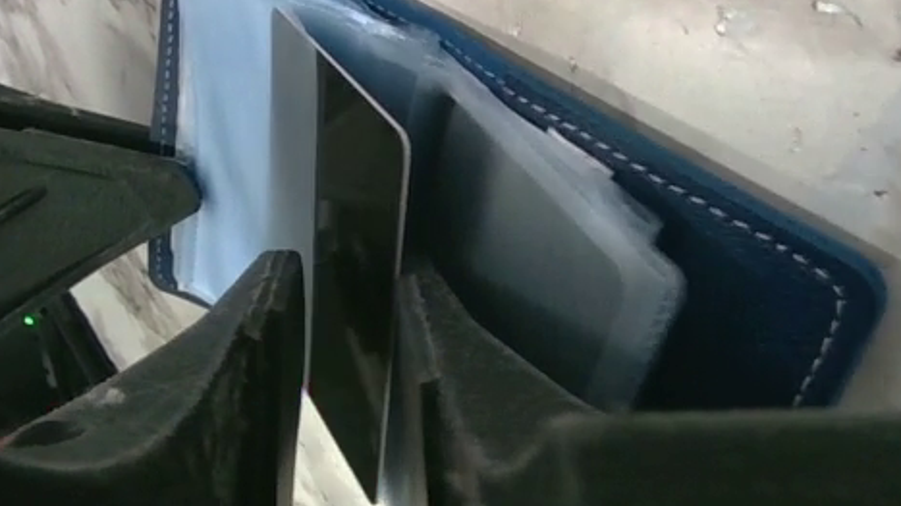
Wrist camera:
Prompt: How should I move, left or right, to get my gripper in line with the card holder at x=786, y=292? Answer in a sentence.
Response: With the gripper as reference, the card holder at x=786, y=292 sits to the right.

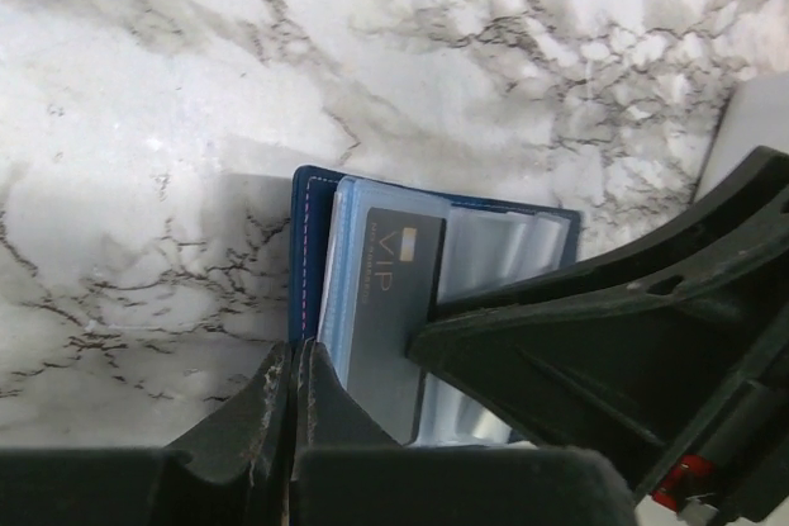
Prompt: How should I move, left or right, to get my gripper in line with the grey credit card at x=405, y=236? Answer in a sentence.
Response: With the gripper as reference, the grey credit card at x=405, y=236 sits to the right.

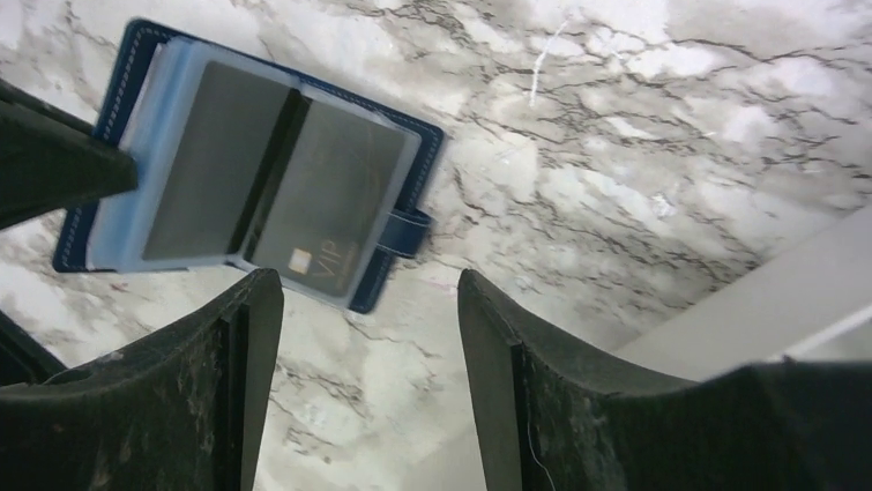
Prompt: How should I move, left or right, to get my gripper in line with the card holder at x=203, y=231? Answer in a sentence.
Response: With the gripper as reference, the card holder at x=203, y=231 sits to the left.

